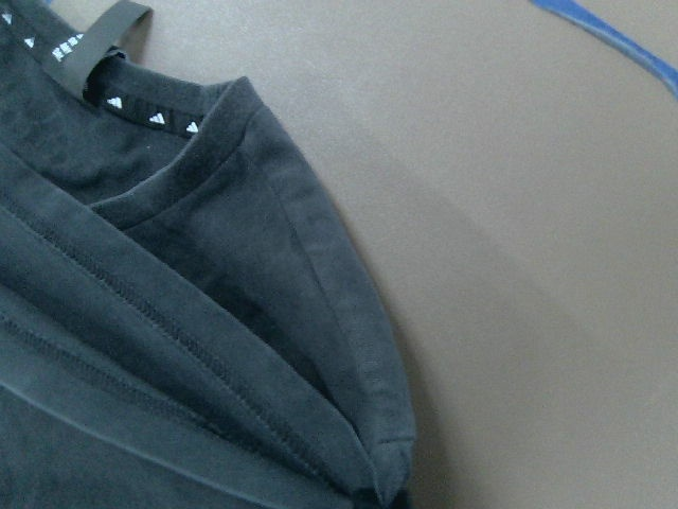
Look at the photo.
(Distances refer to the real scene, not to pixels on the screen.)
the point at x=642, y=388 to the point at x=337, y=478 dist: 119 millimeters
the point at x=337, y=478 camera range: 179 millimeters
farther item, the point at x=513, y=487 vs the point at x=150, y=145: the point at x=150, y=145
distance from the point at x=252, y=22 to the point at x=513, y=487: 225 millimeters
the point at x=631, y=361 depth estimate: 186 millimeters
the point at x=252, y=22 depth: 223 millimeters
